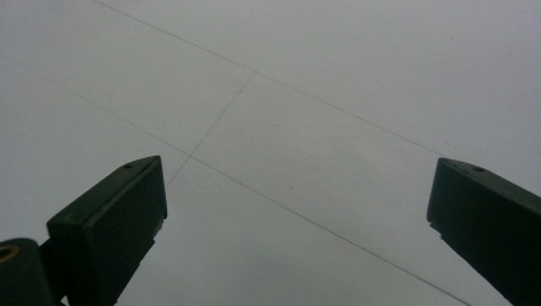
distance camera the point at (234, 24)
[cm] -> 26.2 centimeters.
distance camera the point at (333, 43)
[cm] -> 25.7 centimeters.
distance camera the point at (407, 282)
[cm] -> 16.8 centimeters.
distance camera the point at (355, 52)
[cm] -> 25.3 centimeters.
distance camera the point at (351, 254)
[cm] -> 17.4 centimeters.
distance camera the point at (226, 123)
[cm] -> 21.2 centimeters.
